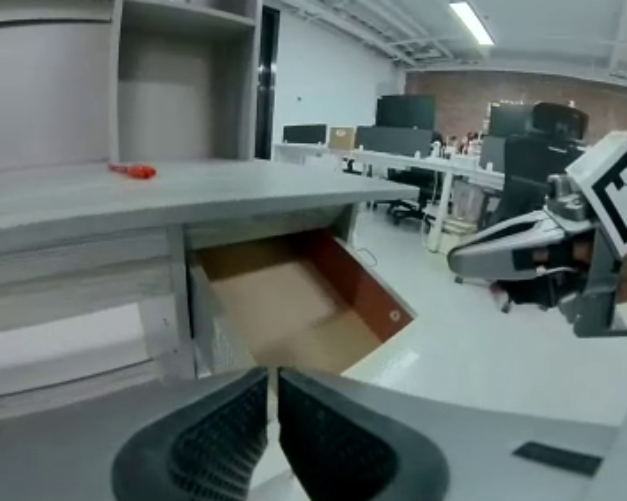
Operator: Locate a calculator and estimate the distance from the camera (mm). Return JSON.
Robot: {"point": null, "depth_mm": null}
